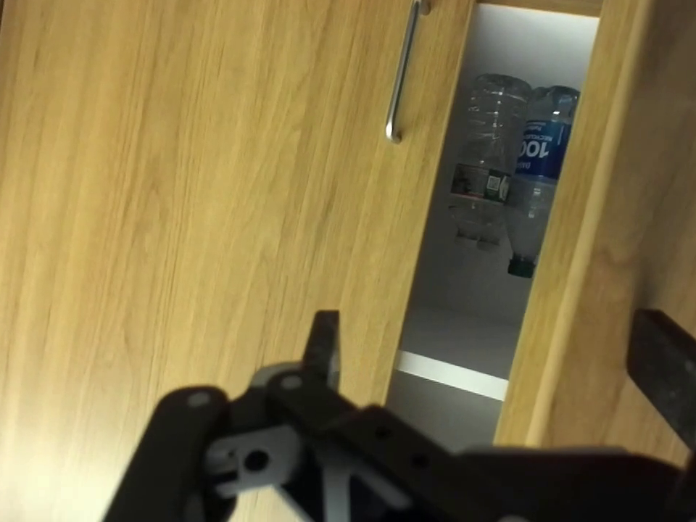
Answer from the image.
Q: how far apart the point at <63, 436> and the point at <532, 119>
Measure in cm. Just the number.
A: 59.0
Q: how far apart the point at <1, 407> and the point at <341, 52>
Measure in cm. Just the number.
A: 48.0
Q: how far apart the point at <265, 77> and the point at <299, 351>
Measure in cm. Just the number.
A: 23.0
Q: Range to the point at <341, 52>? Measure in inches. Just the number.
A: 16.9
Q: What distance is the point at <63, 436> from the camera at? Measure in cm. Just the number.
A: 52.8
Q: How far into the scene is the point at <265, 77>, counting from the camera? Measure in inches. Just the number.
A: 17.6
